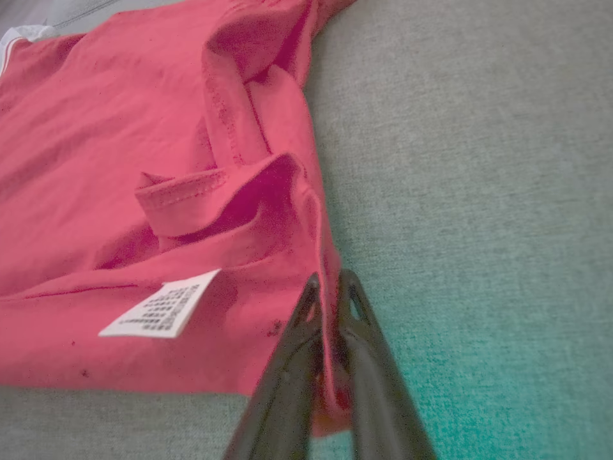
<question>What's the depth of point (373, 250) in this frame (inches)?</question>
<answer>4.8 inches</answer>
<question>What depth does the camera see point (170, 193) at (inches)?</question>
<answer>4.6 inches</answer>
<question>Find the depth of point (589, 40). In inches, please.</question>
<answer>5.4 inches</answer>
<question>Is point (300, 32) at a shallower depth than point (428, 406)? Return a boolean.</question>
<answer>false</answer>
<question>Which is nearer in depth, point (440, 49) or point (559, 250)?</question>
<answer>point (559, 250)</answer>
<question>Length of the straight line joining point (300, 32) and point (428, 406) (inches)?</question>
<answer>7.0 inches</answer>
